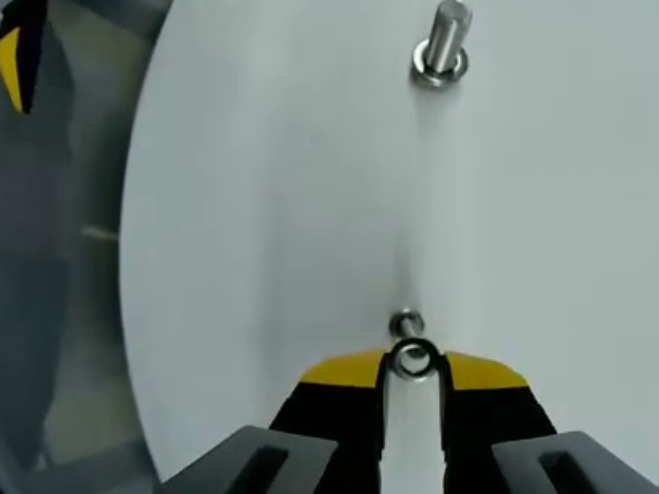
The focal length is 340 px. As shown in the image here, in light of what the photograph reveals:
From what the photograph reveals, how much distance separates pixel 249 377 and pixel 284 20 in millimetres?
250

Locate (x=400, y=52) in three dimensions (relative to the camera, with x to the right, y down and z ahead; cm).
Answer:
(4.3, -13.1, 19.9)

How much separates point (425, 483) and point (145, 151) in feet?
1.01

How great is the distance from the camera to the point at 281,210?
206mm

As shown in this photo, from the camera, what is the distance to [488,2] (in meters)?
0.19

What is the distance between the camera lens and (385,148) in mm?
198

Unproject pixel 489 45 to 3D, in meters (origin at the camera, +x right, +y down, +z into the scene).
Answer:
(0.109, -0.143, 0.190)

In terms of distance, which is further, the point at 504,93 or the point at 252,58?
the point at 252,58

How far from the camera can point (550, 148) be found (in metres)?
0.18

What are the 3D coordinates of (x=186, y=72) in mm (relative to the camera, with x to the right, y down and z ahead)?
(-117, -127, 222)

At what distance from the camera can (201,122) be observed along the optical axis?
217mm

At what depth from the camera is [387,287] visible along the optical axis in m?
0.20

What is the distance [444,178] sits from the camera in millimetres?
193

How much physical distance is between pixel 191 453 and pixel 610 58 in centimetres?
46.1

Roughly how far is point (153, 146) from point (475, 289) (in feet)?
0.80

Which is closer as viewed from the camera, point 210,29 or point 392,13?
point 392,13

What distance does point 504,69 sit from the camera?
189mm

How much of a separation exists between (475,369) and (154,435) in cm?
25.6

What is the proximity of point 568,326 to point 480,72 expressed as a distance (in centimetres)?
18.3

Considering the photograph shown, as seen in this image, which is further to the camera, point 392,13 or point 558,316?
point 392,13

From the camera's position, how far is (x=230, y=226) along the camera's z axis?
211mm
